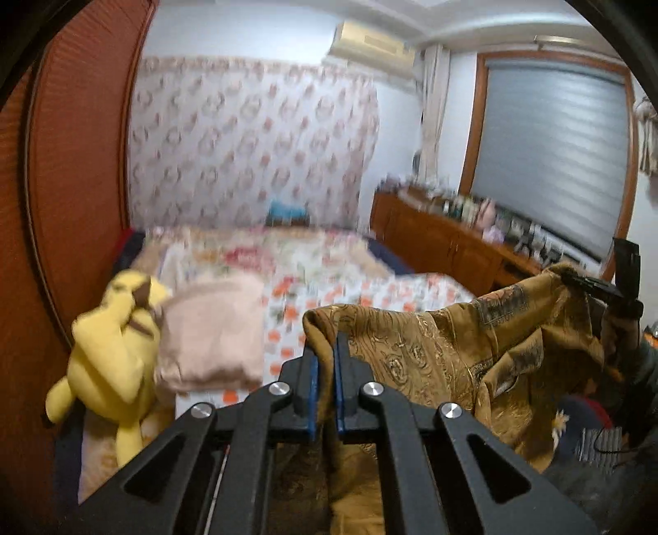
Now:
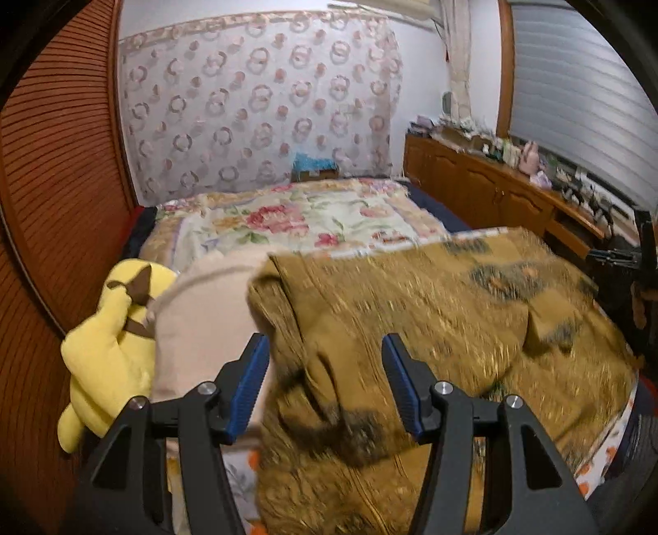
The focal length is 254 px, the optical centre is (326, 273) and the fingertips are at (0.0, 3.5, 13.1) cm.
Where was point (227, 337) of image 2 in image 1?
[221, 338]
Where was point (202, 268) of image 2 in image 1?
[202, 281]
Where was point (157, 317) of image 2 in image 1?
[164, 315]
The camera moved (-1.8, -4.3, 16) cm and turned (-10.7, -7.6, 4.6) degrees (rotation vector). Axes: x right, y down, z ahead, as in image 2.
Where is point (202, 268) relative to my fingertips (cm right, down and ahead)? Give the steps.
In image 1: (202, 281)
Lens distortion: too large to triangulate
Depth by eye ~ 27.9 cm
Right of the camera ~ -14.9 cm
Down from the camera ~ -0.6 cm
Offset = (right, down, depth) - fingertips = (-14.9, -0.6, 27.9) - (0.0, 3.5, 13.1) = (-14.9, -4.1, 14.8) cm
Between the fingers? no
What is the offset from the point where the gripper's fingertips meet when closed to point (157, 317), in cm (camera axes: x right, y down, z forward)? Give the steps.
In image 1: (164, 315)
Lens distortion: noticeable, but triangulation still works here
Corrected for the turn = (164, 315) rotated by (10.7, 7.6, -4.6) degrees = (212, 276)
Disparity in x = 212 - 157 = 55 px
Pixels from centre = 212 - 326 = -114 px
Depth = (focal length * move right - pixels from centre * move ahead) / disparity = (254 * (-1.8) - (-114) * 16) / 55 = (-457.2 - (-1824)) / 55 = 1366.8 / 55 = 24.9 cm
Right of the camera ~ -20.1 cm
Down from the camera ~ 5.3 cm
Offset = (right, down, depth) - fingertips = (-20.1, 5.3, 24.9) - (0.0, 3.5, 13.1) = (-20.1, 1.8, 11.8) cm
Between the fingers? no
